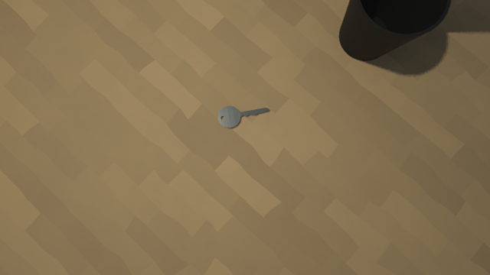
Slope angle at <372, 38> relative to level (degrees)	82
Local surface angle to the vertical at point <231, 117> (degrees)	90
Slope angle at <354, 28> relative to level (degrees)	82
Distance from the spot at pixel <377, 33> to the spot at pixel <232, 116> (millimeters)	163
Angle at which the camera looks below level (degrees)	83
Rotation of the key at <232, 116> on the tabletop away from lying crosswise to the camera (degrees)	1
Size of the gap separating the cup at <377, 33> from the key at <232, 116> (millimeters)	109
